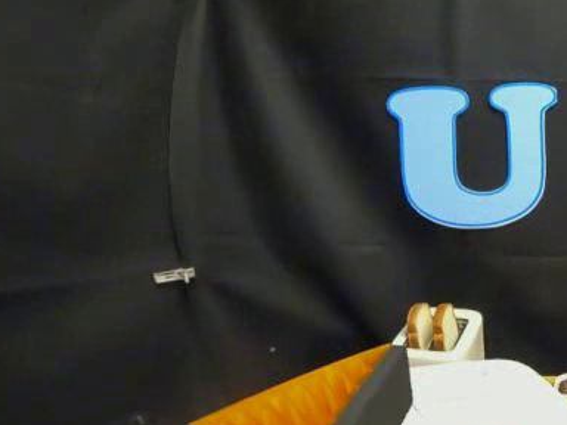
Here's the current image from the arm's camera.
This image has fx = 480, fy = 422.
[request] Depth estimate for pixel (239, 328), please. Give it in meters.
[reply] 1.085
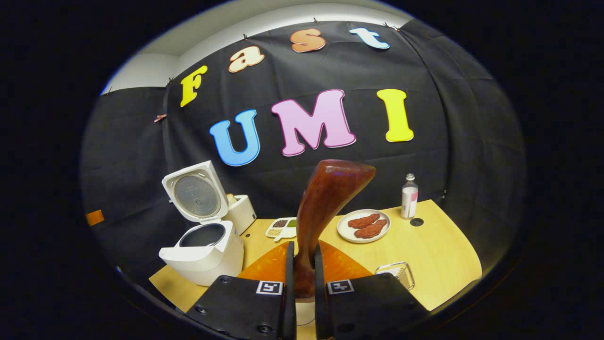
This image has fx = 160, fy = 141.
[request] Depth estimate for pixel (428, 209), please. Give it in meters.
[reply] 0.440
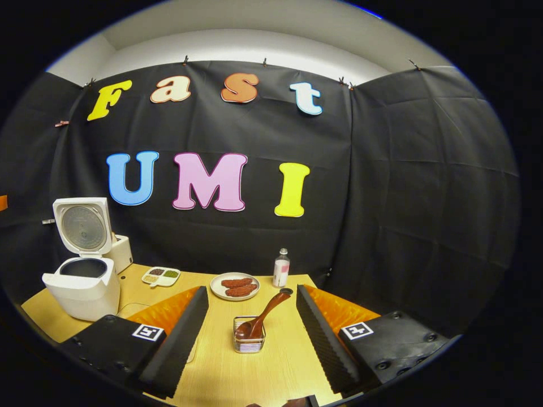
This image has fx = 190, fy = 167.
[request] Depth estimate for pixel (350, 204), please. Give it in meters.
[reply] 0.971
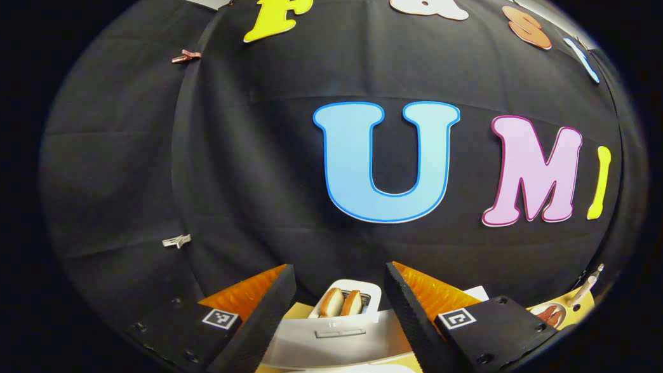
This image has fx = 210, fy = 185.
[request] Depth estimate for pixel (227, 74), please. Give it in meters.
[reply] 0.470
